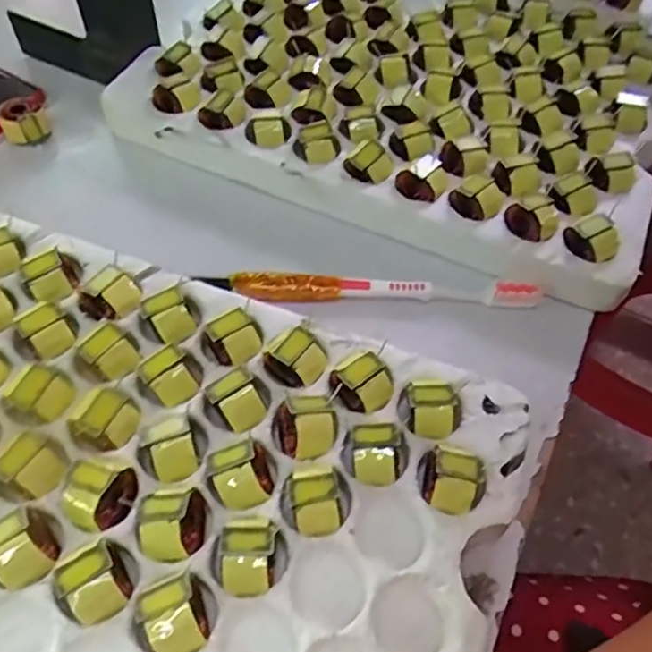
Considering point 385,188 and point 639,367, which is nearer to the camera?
point 385,188

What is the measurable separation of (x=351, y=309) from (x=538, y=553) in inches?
31.20

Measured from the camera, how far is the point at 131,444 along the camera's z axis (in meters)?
0.311

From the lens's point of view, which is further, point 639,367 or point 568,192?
point 639,367

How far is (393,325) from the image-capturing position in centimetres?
39.3

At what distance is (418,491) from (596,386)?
83.2 centimetres

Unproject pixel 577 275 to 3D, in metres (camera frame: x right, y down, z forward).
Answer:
(0.154, -0.031, 0.376)

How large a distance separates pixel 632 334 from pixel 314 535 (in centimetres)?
118.8

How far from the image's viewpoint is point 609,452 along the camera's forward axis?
3.578ft

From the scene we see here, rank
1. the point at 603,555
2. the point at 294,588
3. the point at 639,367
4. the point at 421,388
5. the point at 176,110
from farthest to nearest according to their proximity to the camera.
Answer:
the point at 639,367 → the point at 603,555 → the point at 176,110 → the point at 421,388 → the point at 294,588

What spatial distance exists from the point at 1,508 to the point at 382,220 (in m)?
0.266

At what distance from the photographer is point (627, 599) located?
0.465 metres

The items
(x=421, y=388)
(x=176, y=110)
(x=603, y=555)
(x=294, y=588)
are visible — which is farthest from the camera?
(x=603, y=555)

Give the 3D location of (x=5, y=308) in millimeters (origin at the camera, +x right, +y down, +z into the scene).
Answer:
(-172, -10, 342)

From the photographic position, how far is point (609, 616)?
0.433 metres

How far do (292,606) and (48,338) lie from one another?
0.603 feet

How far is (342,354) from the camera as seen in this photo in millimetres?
340

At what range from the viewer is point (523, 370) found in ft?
1.245

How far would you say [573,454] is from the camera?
109.3cm

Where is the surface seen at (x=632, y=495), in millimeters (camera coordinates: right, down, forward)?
(517, 286, 1047)

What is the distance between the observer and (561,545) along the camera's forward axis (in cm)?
100.5

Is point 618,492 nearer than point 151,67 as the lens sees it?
No

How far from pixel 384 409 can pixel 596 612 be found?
0.249 m
